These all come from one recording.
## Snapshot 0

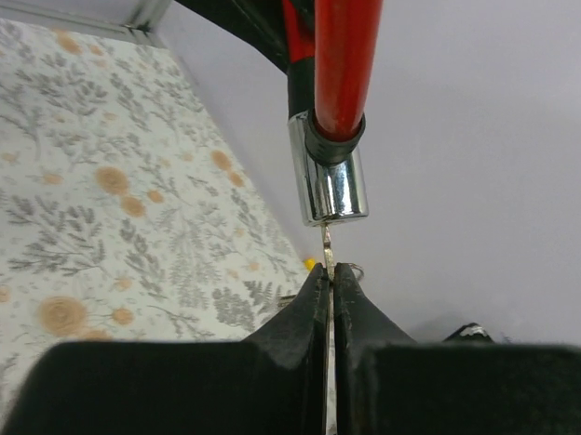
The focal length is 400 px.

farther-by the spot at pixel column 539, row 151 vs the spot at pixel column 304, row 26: 32.6 cm.
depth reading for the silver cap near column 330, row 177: 13.6 cm.
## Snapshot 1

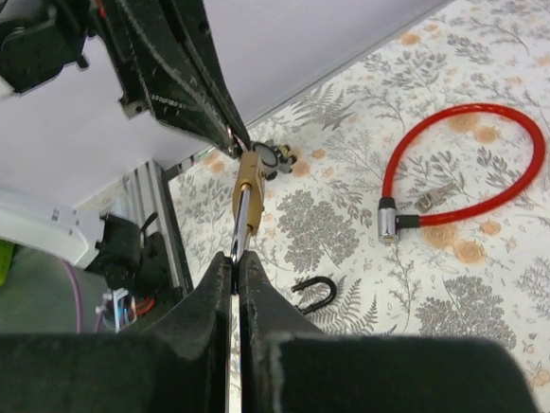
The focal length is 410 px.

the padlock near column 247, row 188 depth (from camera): 16.9 cm.
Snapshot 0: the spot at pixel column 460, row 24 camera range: 49.6 cm.
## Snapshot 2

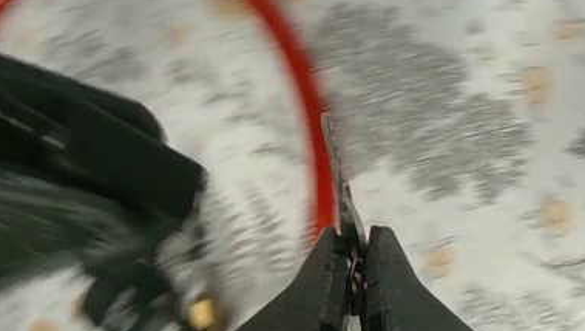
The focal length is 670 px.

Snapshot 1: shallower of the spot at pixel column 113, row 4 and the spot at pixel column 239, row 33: The spot at pixel column 113, row 4.
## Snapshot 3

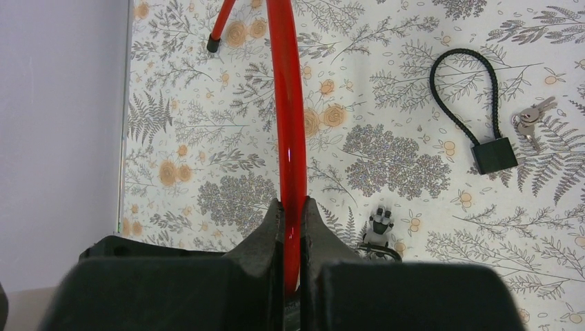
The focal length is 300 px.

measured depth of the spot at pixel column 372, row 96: 36.8 cm.
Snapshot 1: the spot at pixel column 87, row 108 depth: 74.2 cm.
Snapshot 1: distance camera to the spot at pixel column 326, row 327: 51.0 cm.
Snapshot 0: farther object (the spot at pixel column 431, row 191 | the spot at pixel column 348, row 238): The spot at pixel column 348, row 238.
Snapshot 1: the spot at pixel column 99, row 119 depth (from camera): 76.4 cm.
